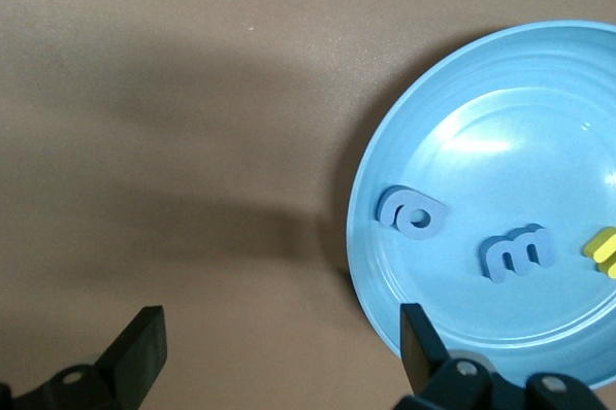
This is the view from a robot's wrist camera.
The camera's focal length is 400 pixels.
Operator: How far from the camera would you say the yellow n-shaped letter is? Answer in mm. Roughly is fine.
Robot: 213 mm
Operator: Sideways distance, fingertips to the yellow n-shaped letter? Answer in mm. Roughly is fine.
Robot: 175 mm to the right
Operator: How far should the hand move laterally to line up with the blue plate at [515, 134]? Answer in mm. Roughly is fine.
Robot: 118 mm to the right
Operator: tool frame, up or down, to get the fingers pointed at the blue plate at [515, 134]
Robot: Up
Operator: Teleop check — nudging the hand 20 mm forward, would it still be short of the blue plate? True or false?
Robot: True
